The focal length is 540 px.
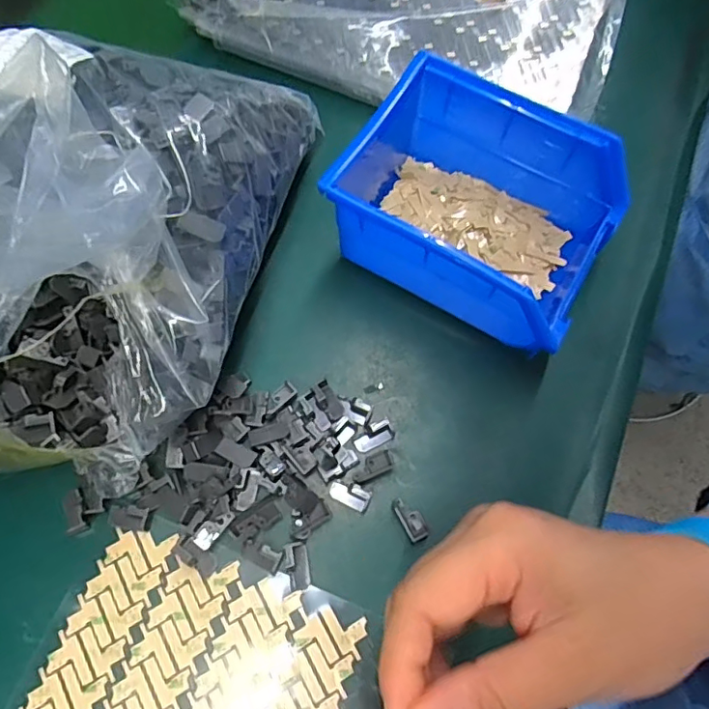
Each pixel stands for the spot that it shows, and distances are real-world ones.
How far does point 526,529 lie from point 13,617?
24.3 cm

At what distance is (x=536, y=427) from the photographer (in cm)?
29.3

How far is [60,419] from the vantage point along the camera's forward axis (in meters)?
0.243

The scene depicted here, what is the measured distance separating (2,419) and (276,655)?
162 millimetres

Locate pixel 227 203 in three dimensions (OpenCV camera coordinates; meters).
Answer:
(-0.061, -0.073, 0.260)

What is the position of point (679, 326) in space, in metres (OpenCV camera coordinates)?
(0.370, -0.032, 0.614)

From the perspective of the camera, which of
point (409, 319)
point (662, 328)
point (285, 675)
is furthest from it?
point (662, 328)

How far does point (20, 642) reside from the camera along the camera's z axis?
25.2cm

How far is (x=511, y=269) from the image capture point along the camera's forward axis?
0.314m

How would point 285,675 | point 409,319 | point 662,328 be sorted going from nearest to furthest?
point 285,675, point 409,319, point 662,328

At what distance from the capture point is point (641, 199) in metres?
0.345

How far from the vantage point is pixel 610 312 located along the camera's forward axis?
0.316m

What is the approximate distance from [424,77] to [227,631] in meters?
0.301

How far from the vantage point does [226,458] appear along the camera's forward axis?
27.2cm

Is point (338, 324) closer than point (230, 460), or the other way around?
point (230, 460)

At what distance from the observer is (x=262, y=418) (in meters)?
0.283

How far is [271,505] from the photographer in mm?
267

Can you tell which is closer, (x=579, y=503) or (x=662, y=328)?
(x=579, y=503)

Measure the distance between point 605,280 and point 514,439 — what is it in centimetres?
11.8

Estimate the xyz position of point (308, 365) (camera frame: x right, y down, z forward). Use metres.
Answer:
(-0.026, 0.006, 0.304)

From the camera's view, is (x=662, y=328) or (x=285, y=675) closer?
(x=285, y=675)

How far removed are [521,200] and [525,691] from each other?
265 millimetres

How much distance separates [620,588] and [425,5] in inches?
15.26
